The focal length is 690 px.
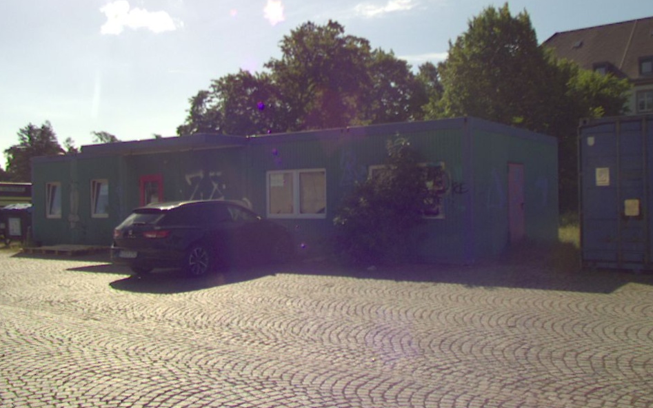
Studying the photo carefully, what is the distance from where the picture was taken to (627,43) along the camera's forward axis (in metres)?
70.4

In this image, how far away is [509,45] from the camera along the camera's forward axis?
4005cm

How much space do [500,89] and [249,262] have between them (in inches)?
1104

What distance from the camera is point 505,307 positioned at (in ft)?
28.5

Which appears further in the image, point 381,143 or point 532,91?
point 532,91

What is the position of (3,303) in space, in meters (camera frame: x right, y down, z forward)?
(-4.96, 1.49, 10.28)

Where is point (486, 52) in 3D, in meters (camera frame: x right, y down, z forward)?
(8.99, -8.40, 39.56)

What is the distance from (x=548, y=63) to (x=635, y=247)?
3133cm

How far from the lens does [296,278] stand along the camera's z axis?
40.0 ft

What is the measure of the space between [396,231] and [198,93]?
3386cm

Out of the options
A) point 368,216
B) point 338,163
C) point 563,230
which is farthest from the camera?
point 563,230

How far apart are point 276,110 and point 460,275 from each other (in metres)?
33.3

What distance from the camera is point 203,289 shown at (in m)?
11.2

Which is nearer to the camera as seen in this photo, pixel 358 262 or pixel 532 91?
pixel 358 262

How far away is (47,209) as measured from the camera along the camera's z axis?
2263 centimetres

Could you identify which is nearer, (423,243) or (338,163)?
(423,243)

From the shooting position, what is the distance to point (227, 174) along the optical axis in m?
17.8

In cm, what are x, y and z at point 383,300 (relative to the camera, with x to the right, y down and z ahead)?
(76, 128, 948)

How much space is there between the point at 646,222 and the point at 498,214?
3734mm

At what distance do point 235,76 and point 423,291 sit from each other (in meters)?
36.3

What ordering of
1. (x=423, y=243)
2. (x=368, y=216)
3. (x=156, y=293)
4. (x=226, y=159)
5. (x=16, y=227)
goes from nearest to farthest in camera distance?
(x=156, y=293), (x=368, y=216), (x=423, y=243), (x=226, y=159), (x=16, y=227)

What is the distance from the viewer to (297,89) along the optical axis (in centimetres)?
4566

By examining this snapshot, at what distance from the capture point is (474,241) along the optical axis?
1419 cm
